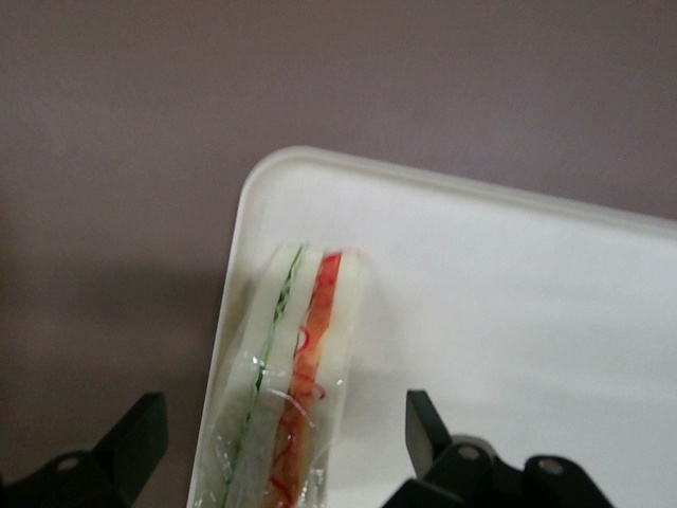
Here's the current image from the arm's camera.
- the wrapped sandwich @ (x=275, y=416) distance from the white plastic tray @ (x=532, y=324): 16.0 cm
